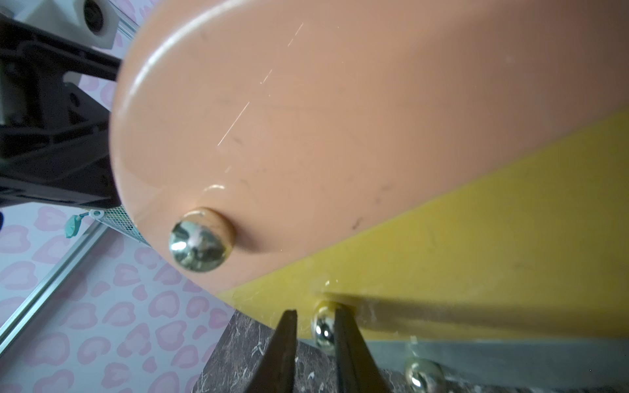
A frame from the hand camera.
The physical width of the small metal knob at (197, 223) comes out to 19mm.
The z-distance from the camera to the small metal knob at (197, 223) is 71mm.
